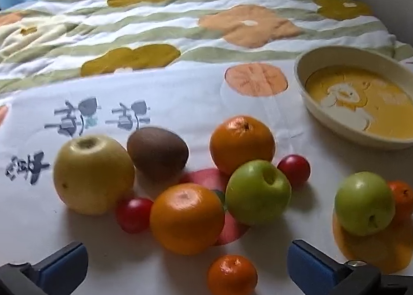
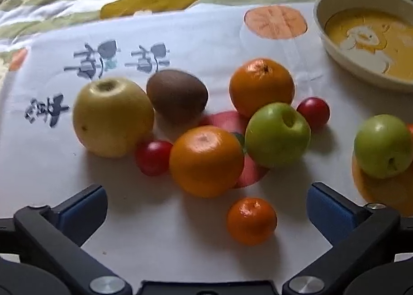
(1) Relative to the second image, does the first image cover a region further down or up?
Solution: up
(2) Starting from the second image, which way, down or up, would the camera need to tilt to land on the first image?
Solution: up
